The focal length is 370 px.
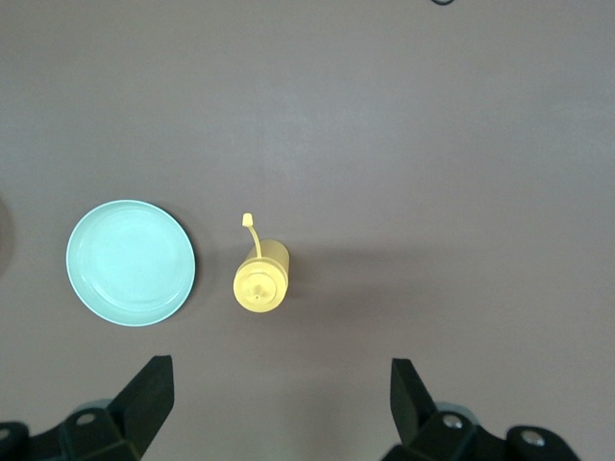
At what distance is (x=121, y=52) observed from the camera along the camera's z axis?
0.553 m

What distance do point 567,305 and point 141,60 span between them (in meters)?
0.776

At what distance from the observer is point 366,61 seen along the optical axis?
1.820 feet

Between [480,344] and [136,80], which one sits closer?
[136,80]

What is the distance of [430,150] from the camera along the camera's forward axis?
571 mm

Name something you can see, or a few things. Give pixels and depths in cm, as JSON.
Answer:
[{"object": "pale mint-green plate", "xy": [131, 263], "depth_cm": 58.5}, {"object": "yellow squeeze bottle", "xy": [261, 279], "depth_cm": 42.2}]

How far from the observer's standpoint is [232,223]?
1.921 ft

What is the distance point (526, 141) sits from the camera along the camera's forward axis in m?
0.570

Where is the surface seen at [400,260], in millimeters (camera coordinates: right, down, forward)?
(143, 45, 592)

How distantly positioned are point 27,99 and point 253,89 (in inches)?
13.56

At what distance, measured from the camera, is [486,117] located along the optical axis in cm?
56.5

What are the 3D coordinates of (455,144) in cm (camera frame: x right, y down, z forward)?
(22.3, -13.5, 57.0)

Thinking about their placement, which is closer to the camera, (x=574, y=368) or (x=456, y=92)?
(x=456, y=92)

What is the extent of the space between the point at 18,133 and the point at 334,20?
51.2 centimetres

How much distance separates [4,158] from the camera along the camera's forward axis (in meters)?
0.572

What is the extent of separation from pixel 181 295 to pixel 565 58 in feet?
2.258

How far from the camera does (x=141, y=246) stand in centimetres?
58.1

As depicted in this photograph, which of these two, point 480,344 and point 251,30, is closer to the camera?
point 251,30
